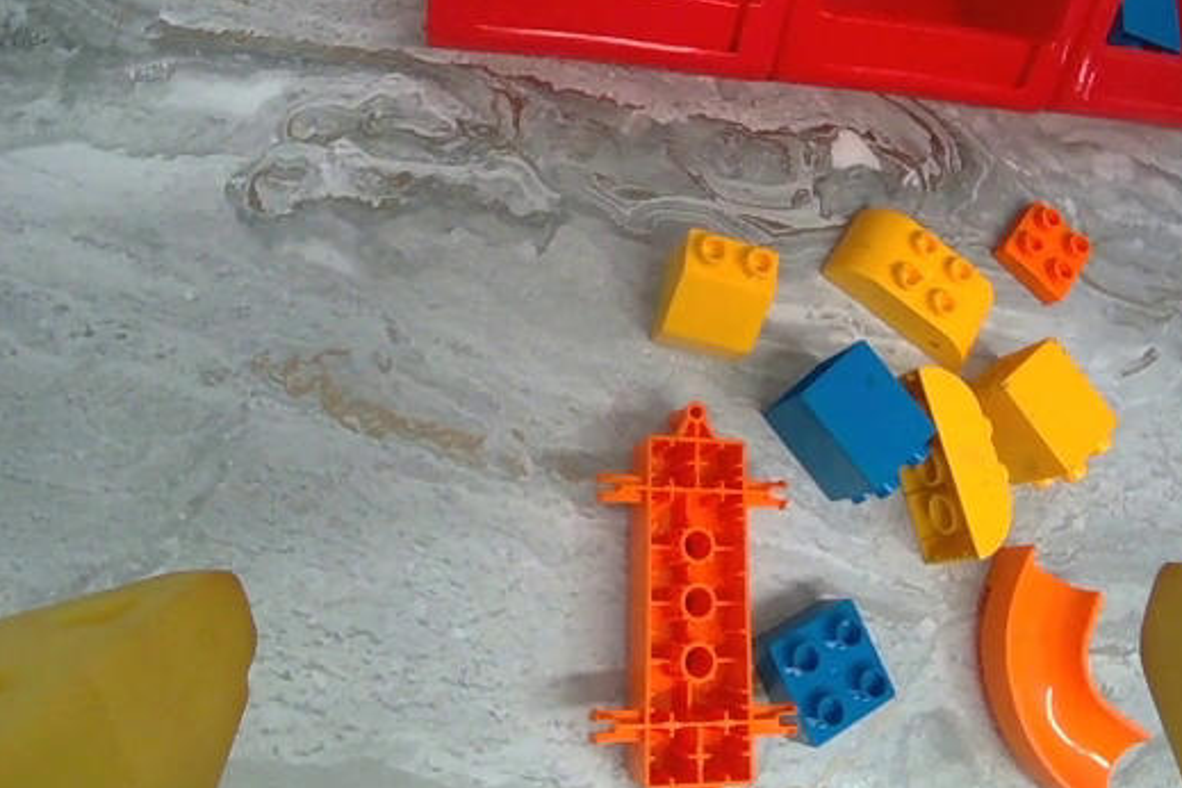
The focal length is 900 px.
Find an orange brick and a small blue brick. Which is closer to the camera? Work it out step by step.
Orange brick: pixel (1041, 253), depth ≈ 35.4 cm
Small blue brick: pixel (818, 659), depth ≈ 26.3 cm
Comparison: 26.3 < 35.4
Answer: small blue brick
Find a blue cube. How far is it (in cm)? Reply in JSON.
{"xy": [1148, 21], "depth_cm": 38.8}
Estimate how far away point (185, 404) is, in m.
0.25
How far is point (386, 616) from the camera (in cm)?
25.2
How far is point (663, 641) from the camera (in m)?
0.26
